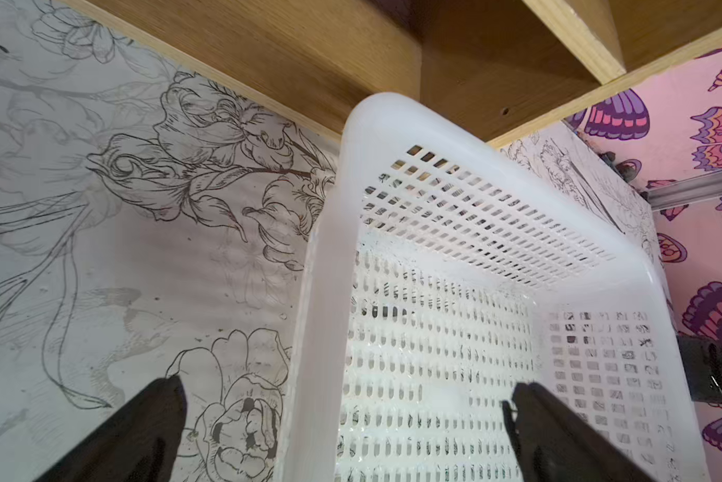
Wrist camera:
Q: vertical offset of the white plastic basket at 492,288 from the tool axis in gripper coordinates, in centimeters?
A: down by 13.6
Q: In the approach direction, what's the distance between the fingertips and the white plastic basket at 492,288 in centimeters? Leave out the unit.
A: 20.5
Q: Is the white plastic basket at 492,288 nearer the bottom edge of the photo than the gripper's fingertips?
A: no
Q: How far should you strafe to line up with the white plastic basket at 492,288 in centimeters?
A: right by 13.8
